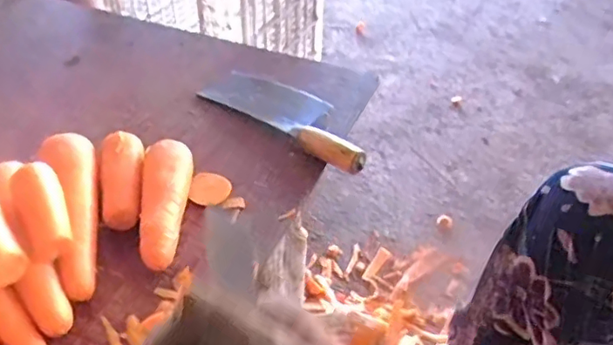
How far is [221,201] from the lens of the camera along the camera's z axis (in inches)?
24.25

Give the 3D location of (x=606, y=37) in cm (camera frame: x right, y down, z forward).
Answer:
(82.2, -37.2, 161.4)

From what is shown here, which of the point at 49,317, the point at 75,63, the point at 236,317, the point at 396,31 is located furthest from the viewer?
the point at 396,31

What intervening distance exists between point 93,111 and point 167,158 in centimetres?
21.4

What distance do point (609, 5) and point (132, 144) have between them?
149.9 cm

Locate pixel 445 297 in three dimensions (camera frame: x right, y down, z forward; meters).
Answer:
(0.233, 0.211, 0.964)

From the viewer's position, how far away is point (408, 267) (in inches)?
39.51

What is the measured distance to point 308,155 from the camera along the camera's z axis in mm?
671

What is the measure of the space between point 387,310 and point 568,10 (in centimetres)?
107.3

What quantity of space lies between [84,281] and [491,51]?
1.240 m

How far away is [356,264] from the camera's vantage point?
3.296 ft

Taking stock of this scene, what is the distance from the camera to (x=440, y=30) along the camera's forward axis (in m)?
1.536

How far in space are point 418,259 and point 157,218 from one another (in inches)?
23.25

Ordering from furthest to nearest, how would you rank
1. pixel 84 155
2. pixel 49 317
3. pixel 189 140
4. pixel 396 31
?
pixel 396 31 → pixel 189 140 → pixel 84 155 → pixel 49 317

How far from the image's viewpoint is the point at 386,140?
1.245 meters

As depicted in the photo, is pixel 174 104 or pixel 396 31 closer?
pixel 174 104

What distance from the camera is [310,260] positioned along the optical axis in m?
1.003

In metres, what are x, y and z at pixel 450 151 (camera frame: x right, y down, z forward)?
(0.300, -0.044, 1.204)

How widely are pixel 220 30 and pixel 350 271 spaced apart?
701 mm

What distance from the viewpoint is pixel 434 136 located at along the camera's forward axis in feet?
4.114

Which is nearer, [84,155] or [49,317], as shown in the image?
[49,317]

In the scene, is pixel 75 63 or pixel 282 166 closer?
pixel 282 166

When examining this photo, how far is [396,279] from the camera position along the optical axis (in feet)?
3.224
